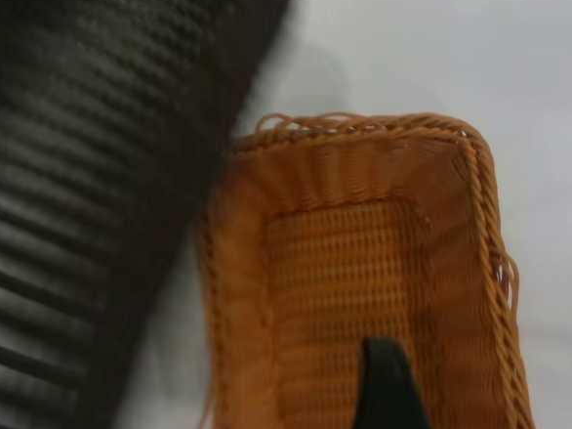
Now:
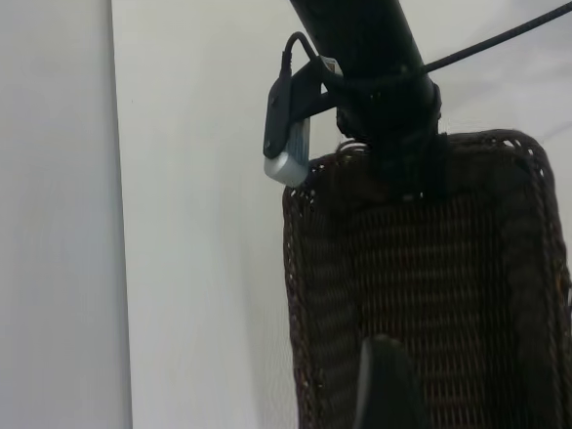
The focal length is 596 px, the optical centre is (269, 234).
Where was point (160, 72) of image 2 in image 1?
out of view
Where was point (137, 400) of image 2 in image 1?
out of view
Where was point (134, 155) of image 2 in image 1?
out of view
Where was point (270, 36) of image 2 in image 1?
out of view
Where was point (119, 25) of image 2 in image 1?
out of view
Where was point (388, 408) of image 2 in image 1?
on the gripper
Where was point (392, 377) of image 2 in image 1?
on the gripper
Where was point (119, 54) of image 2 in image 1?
out of view
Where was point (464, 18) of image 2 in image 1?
out of view
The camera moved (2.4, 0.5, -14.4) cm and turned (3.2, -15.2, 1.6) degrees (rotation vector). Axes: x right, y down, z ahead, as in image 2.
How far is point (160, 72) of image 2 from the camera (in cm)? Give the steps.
Match in image 1: out of view, so can't triangulate
Depth by eye ≈ 69.4 cm
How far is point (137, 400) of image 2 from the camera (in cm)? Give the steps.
Match in image 1: out of view, so can't triangulate
Depth by eye ≈ 63.0 cm
